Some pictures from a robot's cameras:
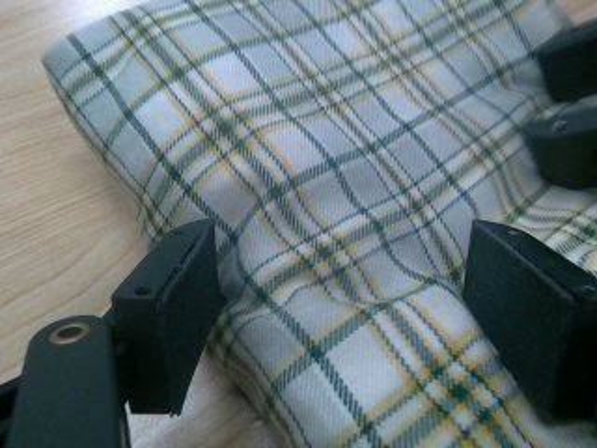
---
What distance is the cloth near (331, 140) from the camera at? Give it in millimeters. 110 mm
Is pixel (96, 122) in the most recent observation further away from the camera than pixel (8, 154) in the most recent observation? No
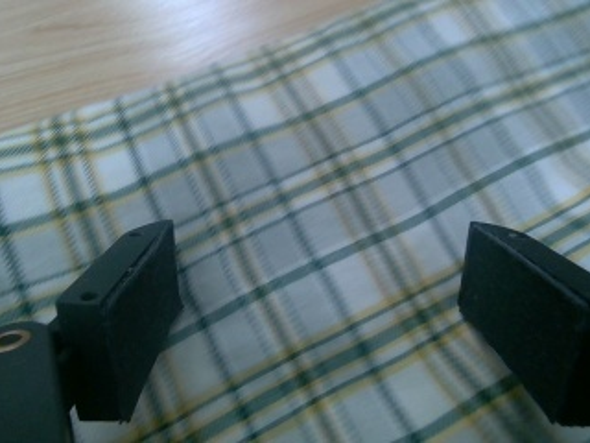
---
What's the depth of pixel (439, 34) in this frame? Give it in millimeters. 147 mm
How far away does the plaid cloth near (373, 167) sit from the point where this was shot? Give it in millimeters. 123 mm
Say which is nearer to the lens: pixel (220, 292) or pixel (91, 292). Pixel (91, 292)
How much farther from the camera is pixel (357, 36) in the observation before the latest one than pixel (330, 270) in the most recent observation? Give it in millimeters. 26 mm
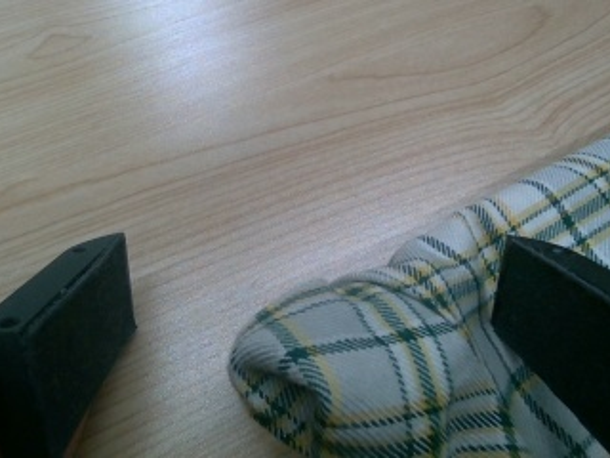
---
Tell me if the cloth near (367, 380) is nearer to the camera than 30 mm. No
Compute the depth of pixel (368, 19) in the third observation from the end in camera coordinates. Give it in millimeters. 136 mm
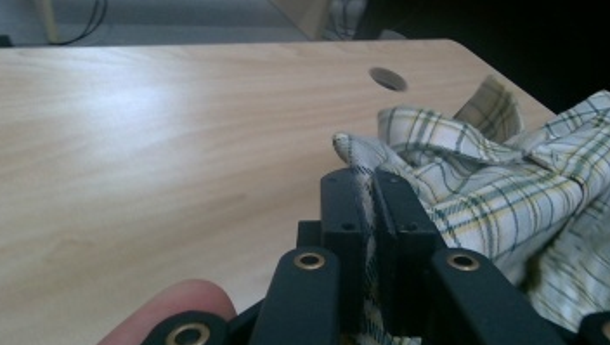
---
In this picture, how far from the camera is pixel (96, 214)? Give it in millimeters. 217 mm
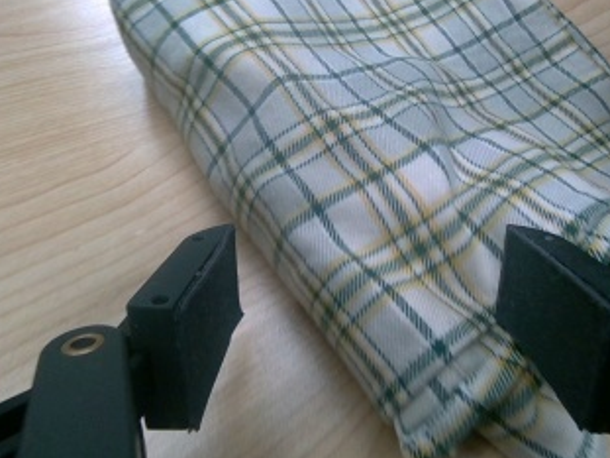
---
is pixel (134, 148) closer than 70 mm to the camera No
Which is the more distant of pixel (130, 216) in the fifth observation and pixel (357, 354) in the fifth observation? Pixel (130, 216) in the fifth observation
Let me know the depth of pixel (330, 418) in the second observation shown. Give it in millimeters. 93 mm
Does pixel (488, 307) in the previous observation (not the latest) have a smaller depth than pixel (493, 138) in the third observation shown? Yes
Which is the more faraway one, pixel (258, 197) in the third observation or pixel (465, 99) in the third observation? Pixel (465, 99) in the third observation
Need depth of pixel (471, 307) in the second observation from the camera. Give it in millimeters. 99 mm
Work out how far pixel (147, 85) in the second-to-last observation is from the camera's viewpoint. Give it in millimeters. 310 mm
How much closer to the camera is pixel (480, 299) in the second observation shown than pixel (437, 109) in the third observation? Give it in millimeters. 53 mm
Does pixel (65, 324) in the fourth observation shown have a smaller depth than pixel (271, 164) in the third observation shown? No
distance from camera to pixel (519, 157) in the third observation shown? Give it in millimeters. 132 mm
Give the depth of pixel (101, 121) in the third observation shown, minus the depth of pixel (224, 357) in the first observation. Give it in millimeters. 39 mm
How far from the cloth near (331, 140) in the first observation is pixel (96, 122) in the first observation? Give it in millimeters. 67 mm
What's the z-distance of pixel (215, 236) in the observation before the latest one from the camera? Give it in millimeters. 227 mm
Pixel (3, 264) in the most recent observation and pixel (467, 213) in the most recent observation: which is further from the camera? Pixel (3, 264) in the most recent observation
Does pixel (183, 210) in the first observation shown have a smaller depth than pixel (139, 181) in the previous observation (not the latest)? Yes
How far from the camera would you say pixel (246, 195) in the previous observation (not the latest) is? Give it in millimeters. 257 mm
